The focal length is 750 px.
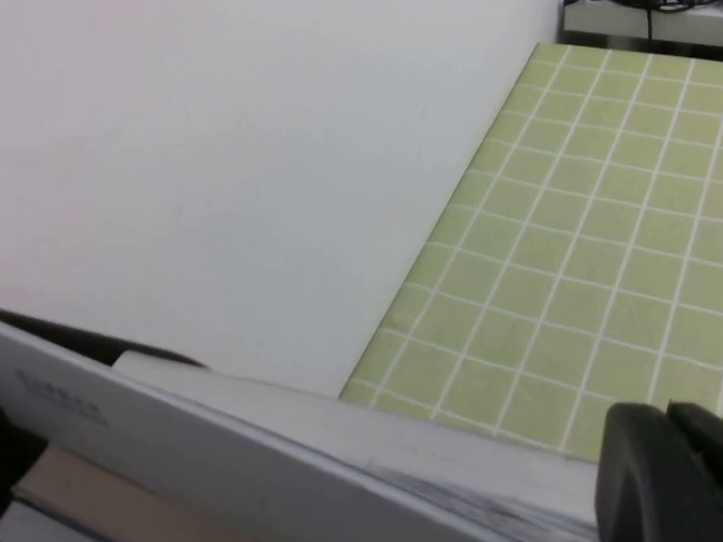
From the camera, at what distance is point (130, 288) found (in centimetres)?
30.6

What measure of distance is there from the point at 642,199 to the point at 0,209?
530 millimetres

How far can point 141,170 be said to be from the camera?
29.8 centimetres

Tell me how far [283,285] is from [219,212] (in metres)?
0.080

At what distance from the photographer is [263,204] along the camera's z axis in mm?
383

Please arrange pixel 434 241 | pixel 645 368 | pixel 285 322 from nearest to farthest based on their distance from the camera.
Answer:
pixel 285 322 < pixel 645 368 < pixel 434 241

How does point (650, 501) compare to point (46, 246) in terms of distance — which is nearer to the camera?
point (650, 501)

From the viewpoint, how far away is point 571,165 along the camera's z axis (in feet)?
2.244

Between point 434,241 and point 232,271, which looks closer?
point 232,271

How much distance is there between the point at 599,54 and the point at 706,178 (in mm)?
233

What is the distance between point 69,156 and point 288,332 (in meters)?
0.196

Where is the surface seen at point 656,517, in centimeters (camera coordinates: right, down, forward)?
(3.1, 2.6, 8.0)

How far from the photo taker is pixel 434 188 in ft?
2.016

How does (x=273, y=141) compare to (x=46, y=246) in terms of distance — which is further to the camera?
(x=273, y=141)

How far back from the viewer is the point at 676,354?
20.41 inches

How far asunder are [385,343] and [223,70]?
0.887 ft

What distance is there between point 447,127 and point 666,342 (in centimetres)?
23.3

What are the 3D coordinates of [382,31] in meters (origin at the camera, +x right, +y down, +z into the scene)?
(0.013, -0.146, 0.466)

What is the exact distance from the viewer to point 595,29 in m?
0.869

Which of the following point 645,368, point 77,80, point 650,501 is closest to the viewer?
point 650,501

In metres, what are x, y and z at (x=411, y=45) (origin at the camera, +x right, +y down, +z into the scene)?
(0.033, -0.151, 0.509)

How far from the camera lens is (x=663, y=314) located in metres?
0.545

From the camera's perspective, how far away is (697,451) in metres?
0.098
